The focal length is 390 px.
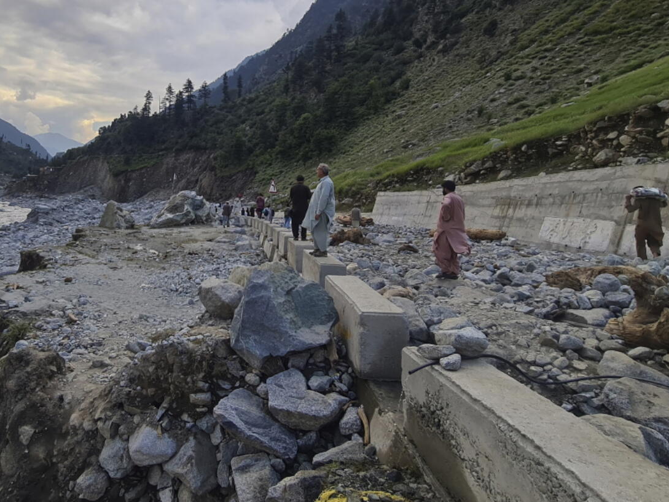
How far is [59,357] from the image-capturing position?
4988 millimetres

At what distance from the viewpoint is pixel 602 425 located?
2.21 metres

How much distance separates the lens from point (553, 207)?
1095cm

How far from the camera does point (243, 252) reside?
15.4 metres

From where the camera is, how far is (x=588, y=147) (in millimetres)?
12416

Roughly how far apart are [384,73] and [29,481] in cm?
6341

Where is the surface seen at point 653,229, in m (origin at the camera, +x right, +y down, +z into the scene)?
(6.14, -0.41, 7.45)

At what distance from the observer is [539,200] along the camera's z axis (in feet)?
37.9

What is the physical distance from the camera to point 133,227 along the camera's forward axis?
77.6 ft

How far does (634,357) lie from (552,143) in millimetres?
12638

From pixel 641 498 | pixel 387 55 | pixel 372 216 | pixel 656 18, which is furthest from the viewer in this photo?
pixel 387 55

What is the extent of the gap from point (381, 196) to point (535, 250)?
1212 centimetres

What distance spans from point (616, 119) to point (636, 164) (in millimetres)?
3384

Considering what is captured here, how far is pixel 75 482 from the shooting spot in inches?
146

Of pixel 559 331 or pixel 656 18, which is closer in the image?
pixel 559 331

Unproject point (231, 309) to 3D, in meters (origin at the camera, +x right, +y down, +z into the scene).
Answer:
(-1.38, 0.79, 5.24)

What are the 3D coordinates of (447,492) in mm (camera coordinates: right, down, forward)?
(688, 1470, 2362)

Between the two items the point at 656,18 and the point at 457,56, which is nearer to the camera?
the point at 656,18

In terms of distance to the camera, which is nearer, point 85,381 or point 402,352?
point 402,352

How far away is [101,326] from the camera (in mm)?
6921

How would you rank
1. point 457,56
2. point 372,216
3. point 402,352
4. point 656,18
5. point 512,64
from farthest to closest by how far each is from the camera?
point 457,56, point 512,64, point 656,18, point 372,216, point 402,352

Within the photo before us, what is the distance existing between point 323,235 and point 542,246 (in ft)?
24.0

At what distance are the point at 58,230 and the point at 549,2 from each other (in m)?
54.0
